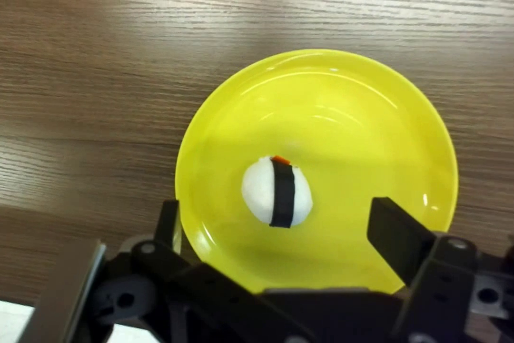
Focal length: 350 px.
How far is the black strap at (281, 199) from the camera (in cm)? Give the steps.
Actual size ≈ 4.4 cm
Endpoints: (281, 226), (283, 163)
Size in pixels = √((283 − 281)² + (226 − 163)²) = 63 px
Depth = focal length × actual size / size in pixels = 350 × 4.4 / 63 = 24.4 cm
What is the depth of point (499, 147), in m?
0.235
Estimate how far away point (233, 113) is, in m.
0.253
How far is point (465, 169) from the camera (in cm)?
24.1
